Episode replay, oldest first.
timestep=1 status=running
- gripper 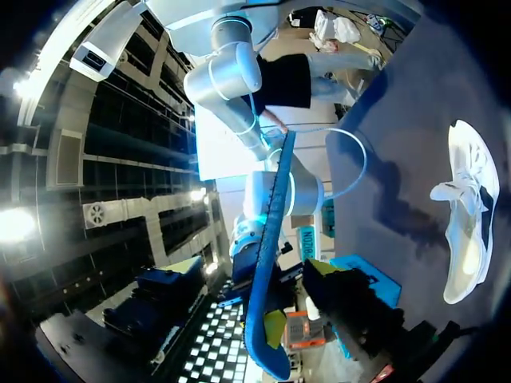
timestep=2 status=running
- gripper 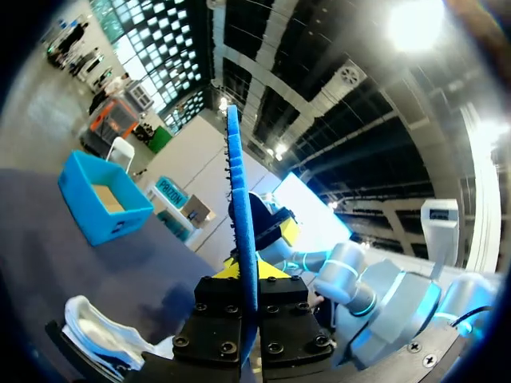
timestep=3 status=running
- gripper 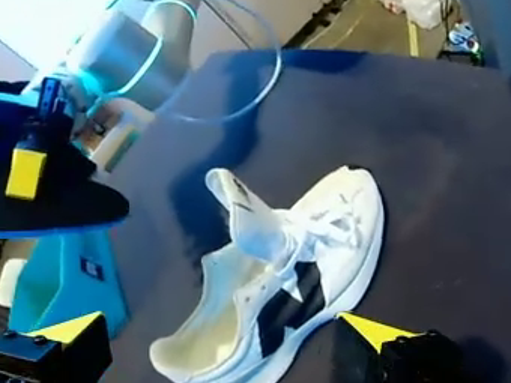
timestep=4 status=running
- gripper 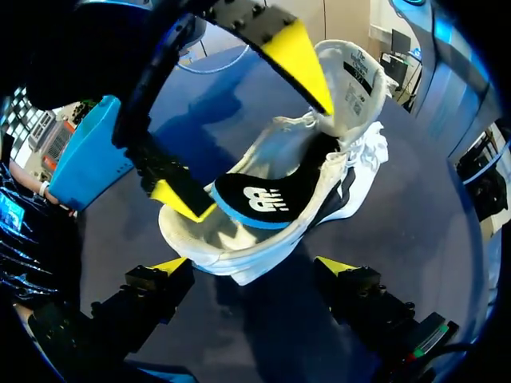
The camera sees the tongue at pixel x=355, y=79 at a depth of 8 cm.
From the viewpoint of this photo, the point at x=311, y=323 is 14 cm away.
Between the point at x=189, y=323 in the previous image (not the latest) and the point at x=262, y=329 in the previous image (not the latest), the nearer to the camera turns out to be the point at x=262, y=329 in the previous image (not the latest).
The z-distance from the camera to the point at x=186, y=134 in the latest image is 32 cm.
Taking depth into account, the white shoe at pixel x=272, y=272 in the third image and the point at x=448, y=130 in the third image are 27 cm apart.
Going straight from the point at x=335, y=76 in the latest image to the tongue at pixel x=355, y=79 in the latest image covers 2 cm.
